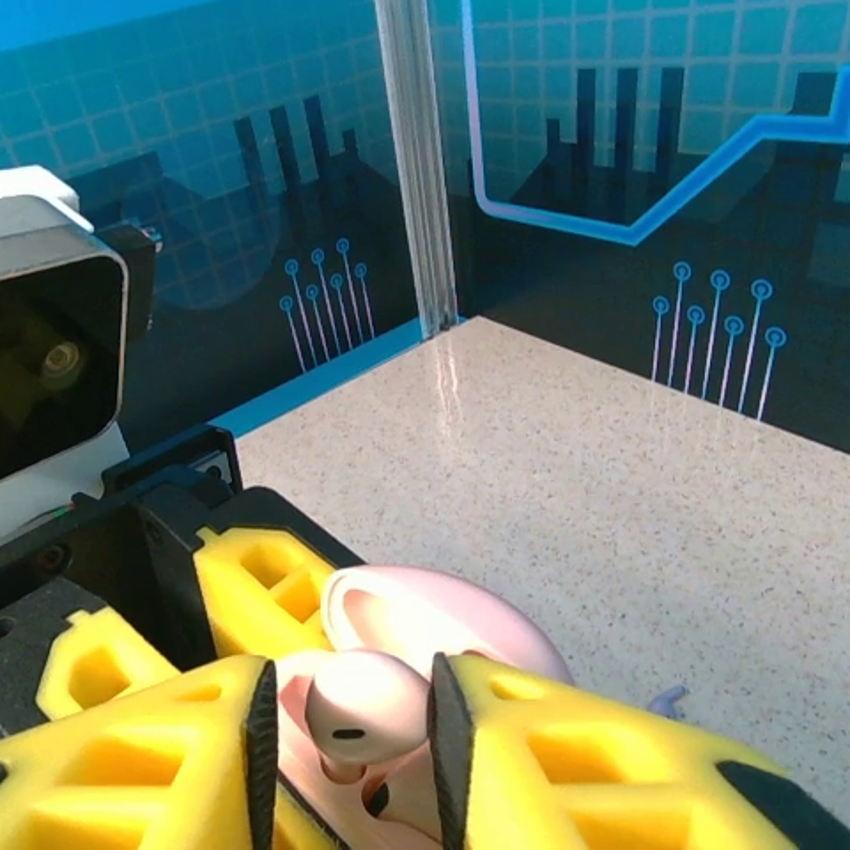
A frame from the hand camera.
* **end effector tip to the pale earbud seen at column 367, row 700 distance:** 0.5 cm.
